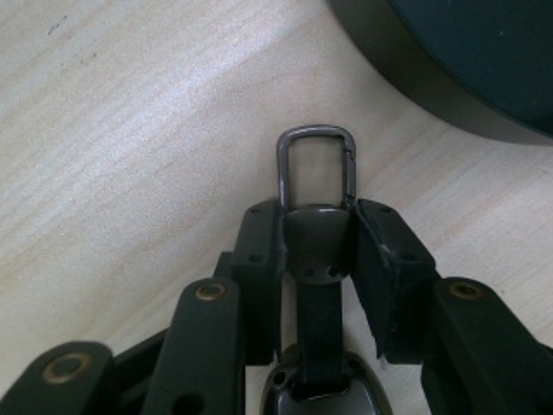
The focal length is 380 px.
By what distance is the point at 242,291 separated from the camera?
0.07 metres

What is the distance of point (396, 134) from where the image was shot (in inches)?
4.12

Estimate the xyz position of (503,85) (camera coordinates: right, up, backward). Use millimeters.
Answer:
(63, 34, -102)

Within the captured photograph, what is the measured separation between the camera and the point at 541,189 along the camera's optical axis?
11.1 centimetres

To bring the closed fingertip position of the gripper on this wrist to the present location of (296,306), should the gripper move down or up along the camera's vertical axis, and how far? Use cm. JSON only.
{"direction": "down", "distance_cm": 1.8}

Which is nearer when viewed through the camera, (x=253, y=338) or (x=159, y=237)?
(x=253, y=338)

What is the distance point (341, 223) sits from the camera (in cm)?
8.7

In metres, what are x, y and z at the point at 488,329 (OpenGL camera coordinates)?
(0.034, -0.020, -0.060)

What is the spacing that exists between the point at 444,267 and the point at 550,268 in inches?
1.37

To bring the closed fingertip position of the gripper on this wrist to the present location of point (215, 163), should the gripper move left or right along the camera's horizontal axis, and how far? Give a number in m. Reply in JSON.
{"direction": "left", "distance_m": 0.028}

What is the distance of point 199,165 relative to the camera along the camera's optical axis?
10.4 centimetres

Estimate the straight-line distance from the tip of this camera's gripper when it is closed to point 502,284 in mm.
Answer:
62

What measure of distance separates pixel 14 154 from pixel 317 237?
83 mm

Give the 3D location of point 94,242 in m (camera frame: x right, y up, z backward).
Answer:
(-0.052, -0.010, -0.107)

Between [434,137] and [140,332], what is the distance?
0.10 metres

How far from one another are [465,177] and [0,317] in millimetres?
142

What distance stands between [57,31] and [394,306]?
4.07 inches

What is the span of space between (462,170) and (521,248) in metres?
0.03

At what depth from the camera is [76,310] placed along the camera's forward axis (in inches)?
4.36

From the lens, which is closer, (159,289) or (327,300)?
(327,300)

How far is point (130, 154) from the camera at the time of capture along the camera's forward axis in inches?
4.02

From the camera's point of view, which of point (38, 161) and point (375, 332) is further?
point (38, 161)

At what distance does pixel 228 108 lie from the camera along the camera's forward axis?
10.1 cm

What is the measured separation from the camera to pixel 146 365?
0.07m

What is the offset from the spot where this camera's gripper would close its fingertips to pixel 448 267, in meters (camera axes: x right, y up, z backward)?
(0.042, -0.011, -0.001)
